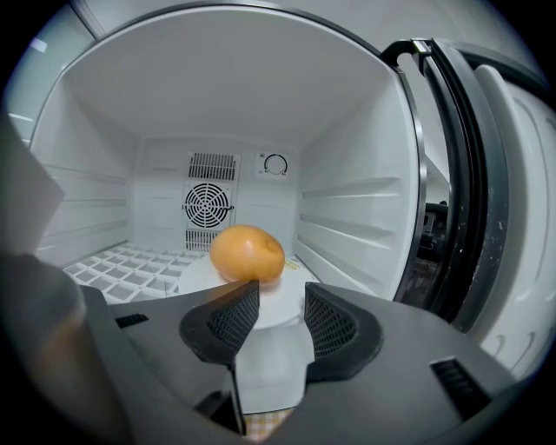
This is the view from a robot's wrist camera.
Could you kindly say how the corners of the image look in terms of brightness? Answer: Dark, with heavy vignetting.
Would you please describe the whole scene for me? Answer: The camera looks into an open white compartment that resembles a refrigerator or freezer, with a vent and a dial on its back wall. A rounded orange item rests on a white plate-like surface near a white grid shelf. Dark gripper jaws reach in from the foreground, and an open door with a dark seal stands on the right.
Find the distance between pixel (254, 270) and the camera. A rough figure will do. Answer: about 11 centimeters
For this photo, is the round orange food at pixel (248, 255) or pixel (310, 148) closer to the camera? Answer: the round orange food at pixel (248, 255)
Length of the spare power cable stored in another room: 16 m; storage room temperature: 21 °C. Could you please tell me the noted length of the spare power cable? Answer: The spare power cable is noted as 16 m long.
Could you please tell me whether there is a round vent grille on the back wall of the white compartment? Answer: Yes, there is.
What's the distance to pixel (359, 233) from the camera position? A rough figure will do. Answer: about 11 centimeters
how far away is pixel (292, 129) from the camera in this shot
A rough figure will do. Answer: about 17 centimeters
